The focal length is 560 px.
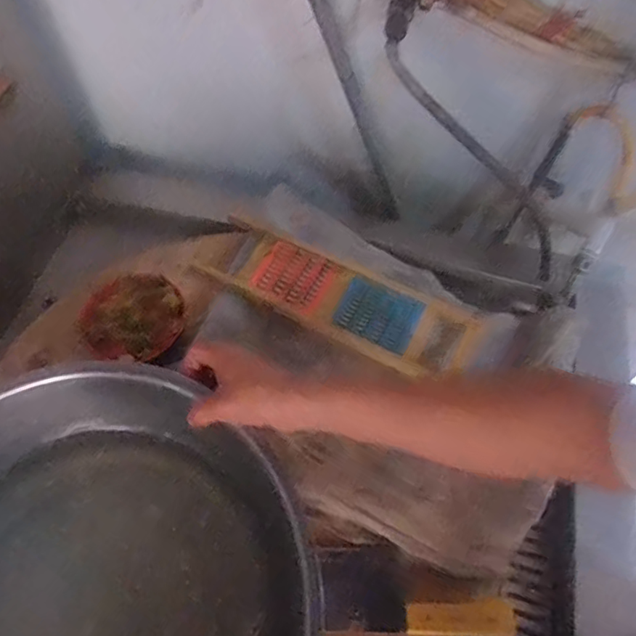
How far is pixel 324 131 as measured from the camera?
0.774m

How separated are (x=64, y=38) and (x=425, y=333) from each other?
2.085 feet

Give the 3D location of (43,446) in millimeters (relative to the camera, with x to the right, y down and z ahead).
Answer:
(-275, 128, 562)

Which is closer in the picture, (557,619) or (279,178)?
(557,619)

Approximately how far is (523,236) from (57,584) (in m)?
0.694

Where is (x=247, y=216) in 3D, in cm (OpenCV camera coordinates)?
(-9.1, -13.0, 70.8)

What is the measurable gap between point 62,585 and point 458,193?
64.8cm

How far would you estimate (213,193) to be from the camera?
93.8 centimetres

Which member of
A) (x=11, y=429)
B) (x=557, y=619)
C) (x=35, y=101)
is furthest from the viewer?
(x=35, y=101)

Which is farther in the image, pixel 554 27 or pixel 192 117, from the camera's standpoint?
pixel 192 117

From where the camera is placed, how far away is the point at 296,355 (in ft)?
2.120

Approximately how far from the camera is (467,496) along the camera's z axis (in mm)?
559

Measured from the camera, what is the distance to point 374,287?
0.671m

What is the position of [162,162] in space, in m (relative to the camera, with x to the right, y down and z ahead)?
(-0.258, -0.259, 0.910)

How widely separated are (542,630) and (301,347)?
15.10 inches

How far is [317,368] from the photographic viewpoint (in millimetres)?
646

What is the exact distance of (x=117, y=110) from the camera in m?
0.844

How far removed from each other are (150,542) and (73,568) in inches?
2.78

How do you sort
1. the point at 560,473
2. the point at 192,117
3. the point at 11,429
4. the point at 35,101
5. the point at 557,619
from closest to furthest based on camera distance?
the point at 560,473 < the point at 11,429 < the point at 557,619 < the point at 35,101 < the point at 192,117

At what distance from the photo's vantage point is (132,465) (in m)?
0.574

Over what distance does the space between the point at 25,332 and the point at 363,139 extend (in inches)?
19.72

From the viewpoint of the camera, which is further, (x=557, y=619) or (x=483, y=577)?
(x=557, y=619)

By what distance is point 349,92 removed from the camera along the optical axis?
69.1 cm
